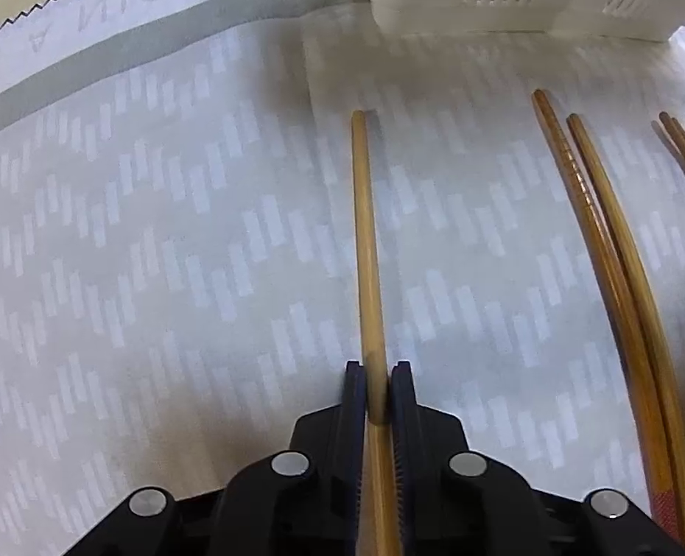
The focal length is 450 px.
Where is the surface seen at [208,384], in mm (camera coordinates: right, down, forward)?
(-41, 33, 133)

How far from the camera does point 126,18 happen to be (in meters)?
0.15

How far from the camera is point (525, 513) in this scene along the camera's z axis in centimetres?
6.1

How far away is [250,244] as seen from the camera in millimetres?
138

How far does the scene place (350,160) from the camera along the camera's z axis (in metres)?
0.14

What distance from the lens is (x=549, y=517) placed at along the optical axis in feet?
0.22

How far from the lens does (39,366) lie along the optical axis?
137 millimetres

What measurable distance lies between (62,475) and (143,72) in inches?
6.03

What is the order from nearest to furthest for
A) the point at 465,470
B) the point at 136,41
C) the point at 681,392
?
the point at 465,470, the point at 681,392, the point at 136,41

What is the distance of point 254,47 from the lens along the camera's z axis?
0.484 feet

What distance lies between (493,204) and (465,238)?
0.01m

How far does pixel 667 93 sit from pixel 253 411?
19.3 cm

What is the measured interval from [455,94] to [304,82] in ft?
0.17

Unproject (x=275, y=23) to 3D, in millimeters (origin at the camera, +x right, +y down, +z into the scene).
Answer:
(-26, -94, 149)

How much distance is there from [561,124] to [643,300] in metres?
0.07

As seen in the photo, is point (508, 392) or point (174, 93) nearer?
point (508, 392)

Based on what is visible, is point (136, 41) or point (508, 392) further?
point (136, 41)

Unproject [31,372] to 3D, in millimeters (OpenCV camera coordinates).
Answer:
(-116, 35, 137)

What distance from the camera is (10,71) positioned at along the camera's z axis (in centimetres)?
15.8

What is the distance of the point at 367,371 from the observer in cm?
12.7

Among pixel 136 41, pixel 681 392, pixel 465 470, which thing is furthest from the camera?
pixel 136 41

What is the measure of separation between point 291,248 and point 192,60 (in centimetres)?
8.3
